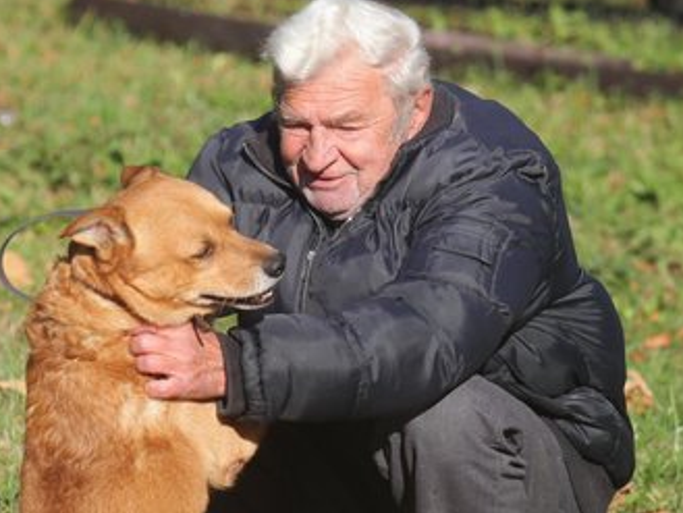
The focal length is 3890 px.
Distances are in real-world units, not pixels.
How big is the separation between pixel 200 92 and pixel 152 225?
37.7ft

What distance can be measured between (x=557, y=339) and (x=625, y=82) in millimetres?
11500

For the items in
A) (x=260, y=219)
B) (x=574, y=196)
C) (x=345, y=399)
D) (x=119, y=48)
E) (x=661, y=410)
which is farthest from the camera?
(x=119, y=48)

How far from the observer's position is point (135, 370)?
8.23 meters

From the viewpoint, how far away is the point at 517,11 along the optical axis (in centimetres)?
2229

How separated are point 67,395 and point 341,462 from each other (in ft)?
3.78

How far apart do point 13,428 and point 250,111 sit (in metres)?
6.93

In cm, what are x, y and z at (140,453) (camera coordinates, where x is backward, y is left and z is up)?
(-814, 42, -41)

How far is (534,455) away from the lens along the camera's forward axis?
872cm

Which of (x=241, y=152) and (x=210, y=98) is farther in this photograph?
(x=210, y=98)

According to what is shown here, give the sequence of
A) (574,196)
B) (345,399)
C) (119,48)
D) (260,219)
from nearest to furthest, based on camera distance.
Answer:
(345,399) → (260,219) → (574,196) → (119,48)

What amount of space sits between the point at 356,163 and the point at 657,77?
1154 centimetres

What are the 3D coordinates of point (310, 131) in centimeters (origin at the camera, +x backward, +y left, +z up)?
(-868, 7, 28)

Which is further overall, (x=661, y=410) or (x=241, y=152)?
(x=661, y=410)

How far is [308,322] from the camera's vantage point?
771 cm

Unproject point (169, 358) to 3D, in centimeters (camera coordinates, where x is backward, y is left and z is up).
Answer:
(-788, 35, -21)

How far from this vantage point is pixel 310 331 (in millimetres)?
7674

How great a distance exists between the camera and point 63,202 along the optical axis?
1685 centimetres

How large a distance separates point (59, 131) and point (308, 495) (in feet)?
29.3

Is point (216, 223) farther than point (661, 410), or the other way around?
point (661, 410)

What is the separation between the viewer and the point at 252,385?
7.68 metres

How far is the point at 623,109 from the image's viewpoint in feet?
65.5

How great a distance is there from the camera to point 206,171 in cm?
936
